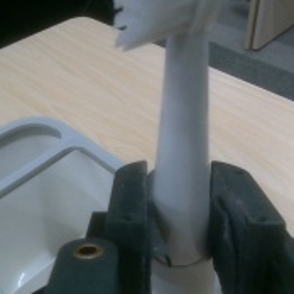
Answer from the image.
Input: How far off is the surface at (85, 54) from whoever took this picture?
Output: 0.489 m
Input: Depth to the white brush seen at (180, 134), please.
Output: 0.083 m
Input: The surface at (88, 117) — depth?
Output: 0.390 m
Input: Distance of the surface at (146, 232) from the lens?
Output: 0.078 m
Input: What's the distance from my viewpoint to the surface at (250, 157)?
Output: 0.336 m
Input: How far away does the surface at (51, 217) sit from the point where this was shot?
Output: 0.222 m
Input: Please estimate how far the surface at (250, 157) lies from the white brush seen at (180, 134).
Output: 0.268 m
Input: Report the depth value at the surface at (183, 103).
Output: 0.081 m
